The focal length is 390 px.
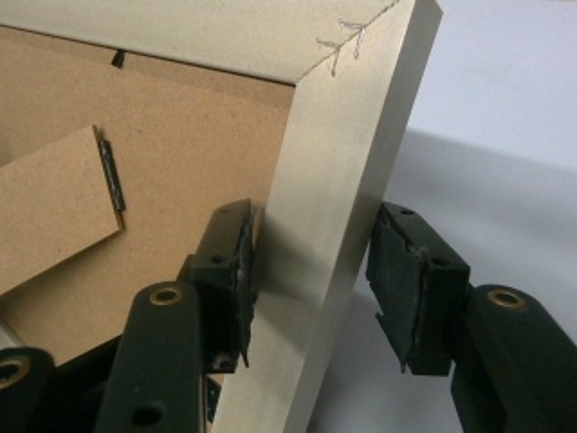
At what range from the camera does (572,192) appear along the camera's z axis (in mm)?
174

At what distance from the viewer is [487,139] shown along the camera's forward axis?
0.651 ft

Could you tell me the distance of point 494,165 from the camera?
0.627ft

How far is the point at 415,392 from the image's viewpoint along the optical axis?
0.172 m

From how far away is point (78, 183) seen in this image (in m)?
0.168

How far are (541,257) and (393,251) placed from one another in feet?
0.369

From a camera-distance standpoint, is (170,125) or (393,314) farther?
(170,125)

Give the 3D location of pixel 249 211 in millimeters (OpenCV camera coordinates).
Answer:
(-9, -1, 95)

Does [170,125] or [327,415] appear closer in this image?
[170,125]

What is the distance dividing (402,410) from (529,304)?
0.411ft

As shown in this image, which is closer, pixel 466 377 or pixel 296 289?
pixel 466 377

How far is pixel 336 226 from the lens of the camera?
3.47 inches

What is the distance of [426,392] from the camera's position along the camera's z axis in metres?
0.171

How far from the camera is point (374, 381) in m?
0.180

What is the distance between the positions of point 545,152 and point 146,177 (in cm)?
18.0

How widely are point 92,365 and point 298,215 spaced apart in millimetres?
52

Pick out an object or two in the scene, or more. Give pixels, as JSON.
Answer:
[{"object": "hinged leg", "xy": [9, 224]}]

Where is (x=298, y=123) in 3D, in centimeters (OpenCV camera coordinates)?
(0.2, -2.1, 9.0)
